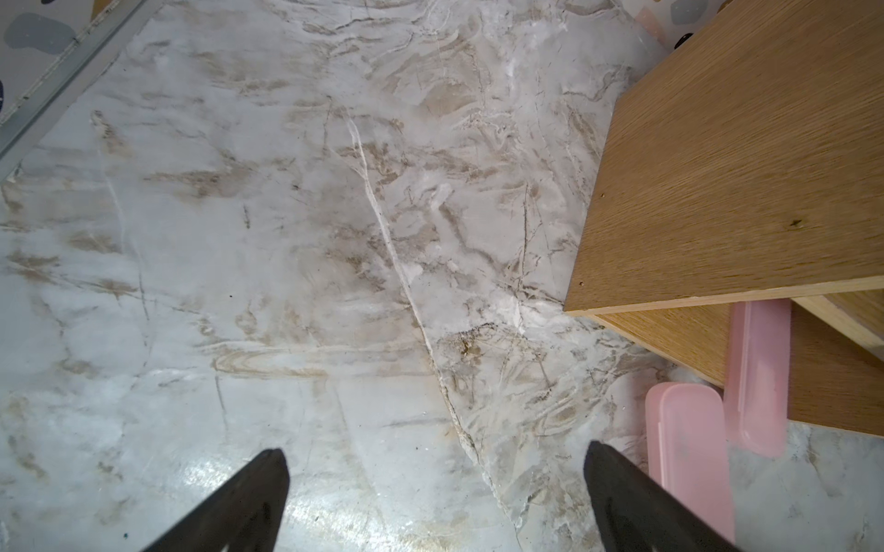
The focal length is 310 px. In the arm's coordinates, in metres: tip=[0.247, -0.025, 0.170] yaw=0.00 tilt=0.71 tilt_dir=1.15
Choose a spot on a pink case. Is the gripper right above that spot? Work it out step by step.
Pink case: pixel (683, 407)
Spot straight below the gripper: (370, 389)
Error right in the picture ≈ 0.268 m
Error up in the picture ≈ -0.020 m
Picture right, in the arm's axes = (cos(yaw), sin(yaw)) = (cos(0.00), sin(0.00)) = (1.000, 0.000)
Picture up, in the arm's axes = (-sin(yaw), cos(yaw)) = (0.000, 1.000)
Move = error right · picture right + error up · picture up = 0.268 · (1.000, 0.000) + (-0.020) · (0.000, 1.000) = (0.268, -0.020) m
New position = tip + move = (0.247, -0.025) + (0.268, -0.020) = (0.515, -0.045) m
Distance to move = √(0.268² + (-0.020)²) = 0.269 m
Lined up (within 0.02 m)? 0.269 ≥ 0.02, so no
